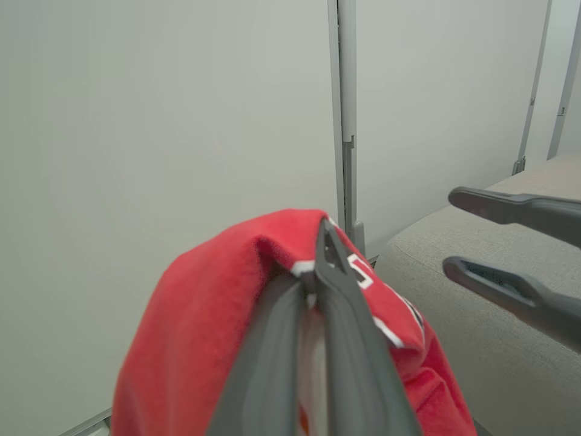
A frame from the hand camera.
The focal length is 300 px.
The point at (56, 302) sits 21.5 inches from the camera.
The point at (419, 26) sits 29.7 inches from the camera.
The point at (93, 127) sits 19.2 inches from the camera.
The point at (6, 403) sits 21.9 inches from the camera.
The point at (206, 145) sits 23.2 inches from the camera.
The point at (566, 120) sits 43.5 inches from the camera.
